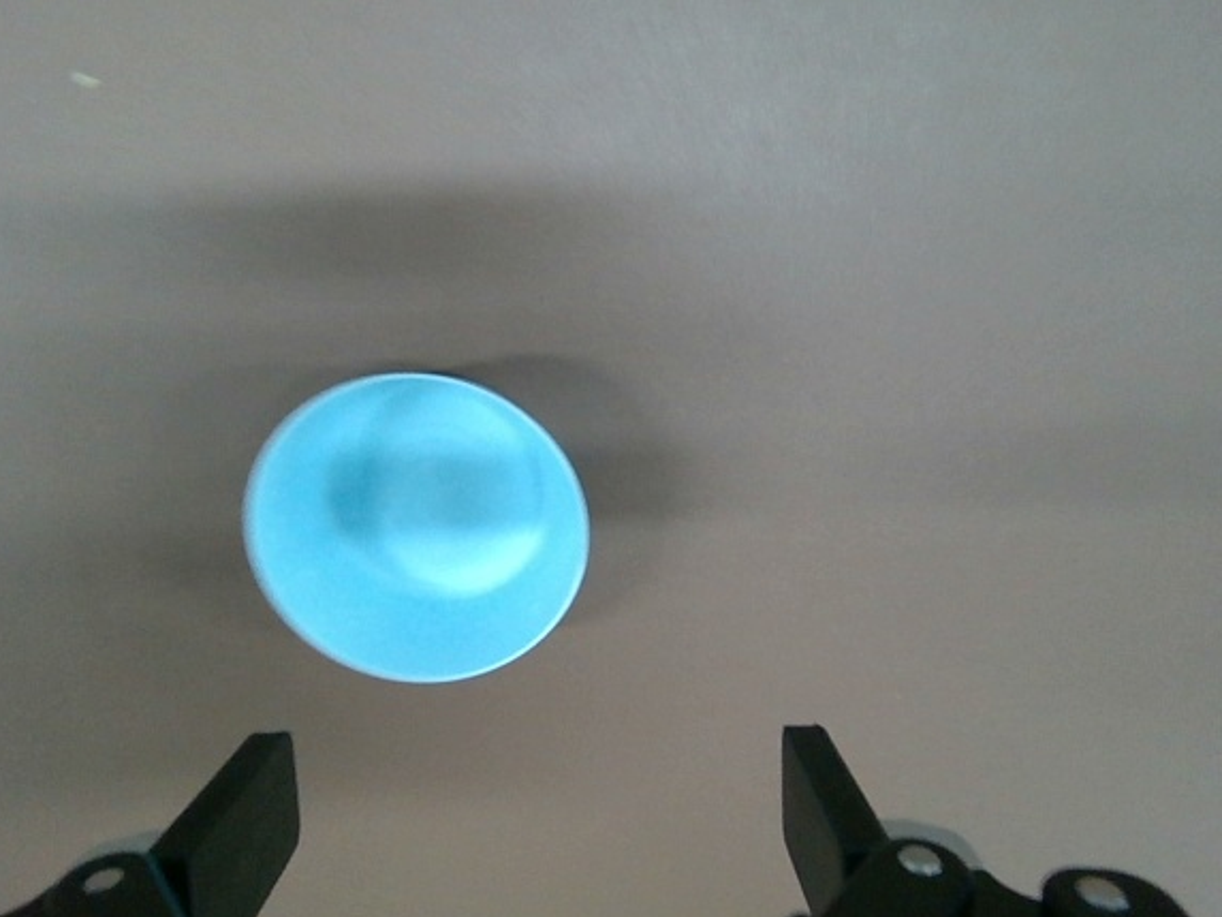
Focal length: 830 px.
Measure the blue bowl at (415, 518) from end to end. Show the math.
Physical size ~ 12.6 cm
Endpoints: (244, 529), (588, 529)
Size in the image = 588 - 244 = 344 px
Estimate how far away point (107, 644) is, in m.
0.36
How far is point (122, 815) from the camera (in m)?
0.40
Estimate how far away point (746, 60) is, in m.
0.29
